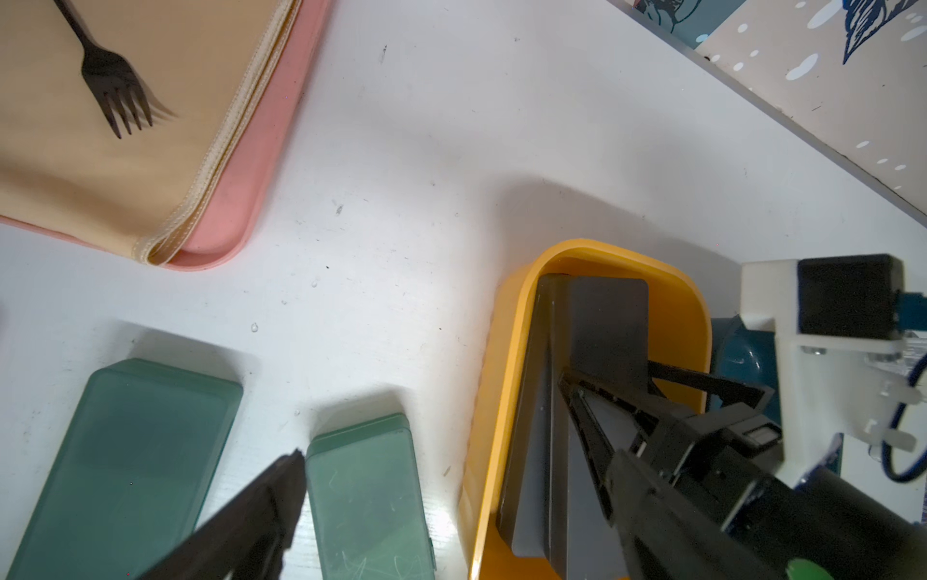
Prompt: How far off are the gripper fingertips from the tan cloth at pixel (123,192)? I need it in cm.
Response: I estimate 23.9 cm.

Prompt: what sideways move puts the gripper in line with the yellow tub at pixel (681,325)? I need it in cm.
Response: It's 15.7 cm to the right.

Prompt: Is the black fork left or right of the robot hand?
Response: Left, I think.

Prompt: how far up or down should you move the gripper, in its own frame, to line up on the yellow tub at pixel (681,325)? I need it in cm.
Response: Move 4.0 cm down.

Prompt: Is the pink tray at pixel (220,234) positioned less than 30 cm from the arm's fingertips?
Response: yes

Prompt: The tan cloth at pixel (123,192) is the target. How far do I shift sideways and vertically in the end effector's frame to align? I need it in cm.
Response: Move 19.5 cm to the left and 4.7 cm up.

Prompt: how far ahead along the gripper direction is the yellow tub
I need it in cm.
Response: The yellow tub: 12.9 cm.

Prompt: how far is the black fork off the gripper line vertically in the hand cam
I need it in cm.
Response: Offset is 10.2 cm up.

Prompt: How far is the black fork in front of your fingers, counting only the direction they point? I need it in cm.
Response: Around 15.8 cm forward.

